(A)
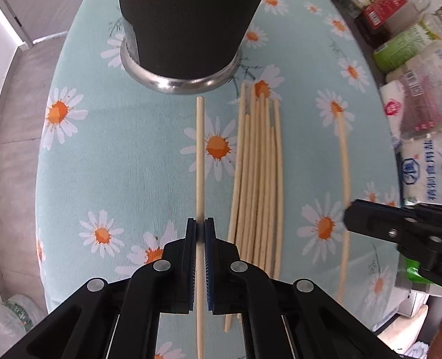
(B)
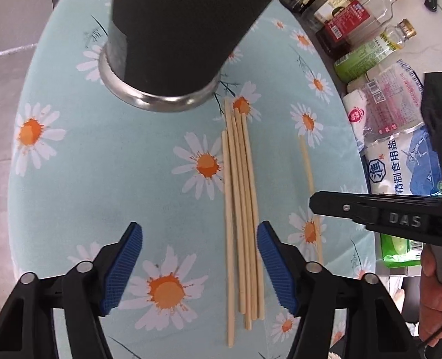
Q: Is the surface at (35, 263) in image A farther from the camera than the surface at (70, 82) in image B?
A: yes
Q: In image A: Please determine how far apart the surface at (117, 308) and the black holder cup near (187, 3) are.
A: 14.7 centimeters
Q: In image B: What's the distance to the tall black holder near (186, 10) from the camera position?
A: 8.2 centimeters
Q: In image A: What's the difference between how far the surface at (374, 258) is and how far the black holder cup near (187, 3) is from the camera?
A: 12.6 centimeters
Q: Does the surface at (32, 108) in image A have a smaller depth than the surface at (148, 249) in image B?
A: no
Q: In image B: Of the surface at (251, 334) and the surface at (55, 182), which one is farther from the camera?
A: the surface at (251, 334)
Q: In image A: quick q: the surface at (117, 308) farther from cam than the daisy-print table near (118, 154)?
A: no
